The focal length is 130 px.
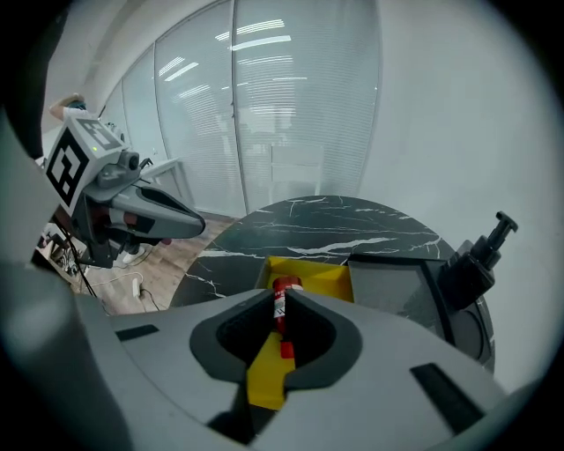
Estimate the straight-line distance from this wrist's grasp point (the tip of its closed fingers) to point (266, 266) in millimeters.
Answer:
98

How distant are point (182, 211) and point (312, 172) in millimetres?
866

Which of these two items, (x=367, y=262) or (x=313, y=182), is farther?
(x=313, y=182)

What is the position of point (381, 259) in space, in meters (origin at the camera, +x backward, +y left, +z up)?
(-0.177, -0.156, -0.056)

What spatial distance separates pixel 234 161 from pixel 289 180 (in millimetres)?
652

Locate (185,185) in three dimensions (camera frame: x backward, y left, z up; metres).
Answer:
(-1.501, 1.283, 0.512)

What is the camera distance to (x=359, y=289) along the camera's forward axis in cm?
15.3

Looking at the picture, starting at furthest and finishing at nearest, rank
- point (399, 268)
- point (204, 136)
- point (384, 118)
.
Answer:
point (204, 136), point (384, 118), point (399, 268)

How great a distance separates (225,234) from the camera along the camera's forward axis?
0.32 m

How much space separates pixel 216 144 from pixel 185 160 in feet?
1.77

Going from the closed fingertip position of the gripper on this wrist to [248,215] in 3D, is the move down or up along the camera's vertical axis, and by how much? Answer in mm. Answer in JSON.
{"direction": "up", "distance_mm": 79}

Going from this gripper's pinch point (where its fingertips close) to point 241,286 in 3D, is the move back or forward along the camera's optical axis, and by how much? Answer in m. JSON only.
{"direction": "forward", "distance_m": 0.111}

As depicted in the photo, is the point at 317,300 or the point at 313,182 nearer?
the point at 317,300

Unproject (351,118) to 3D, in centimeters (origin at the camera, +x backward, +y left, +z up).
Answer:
(-74.8, -50.0, 76.6)

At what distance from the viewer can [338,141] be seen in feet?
2.87

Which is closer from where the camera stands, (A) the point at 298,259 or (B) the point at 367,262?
(B) the point at 367,262

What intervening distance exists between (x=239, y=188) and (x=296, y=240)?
1221 millimetres

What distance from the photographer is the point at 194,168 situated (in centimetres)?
132.7

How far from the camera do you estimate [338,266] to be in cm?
19.6

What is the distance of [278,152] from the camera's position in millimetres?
782

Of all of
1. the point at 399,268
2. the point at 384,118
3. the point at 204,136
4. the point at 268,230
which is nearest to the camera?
the point at 399,268

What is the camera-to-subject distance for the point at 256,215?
39.0 centimetres

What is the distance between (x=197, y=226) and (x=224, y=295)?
135 mm

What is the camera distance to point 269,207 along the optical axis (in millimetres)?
425

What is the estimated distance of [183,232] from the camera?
0.431 feet

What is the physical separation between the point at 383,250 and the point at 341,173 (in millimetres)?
924

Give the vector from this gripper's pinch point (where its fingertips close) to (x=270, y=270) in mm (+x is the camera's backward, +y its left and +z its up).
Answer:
(-124, 13, -32)
